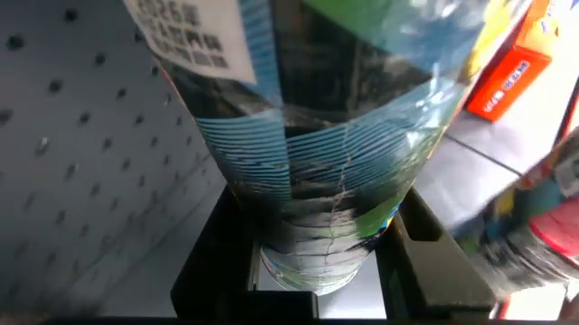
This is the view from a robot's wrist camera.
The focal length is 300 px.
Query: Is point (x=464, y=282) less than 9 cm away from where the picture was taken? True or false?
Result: True.
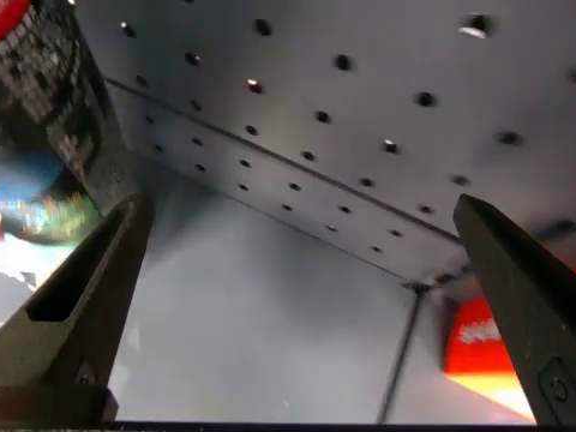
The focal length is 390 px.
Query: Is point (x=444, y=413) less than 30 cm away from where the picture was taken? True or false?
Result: True.
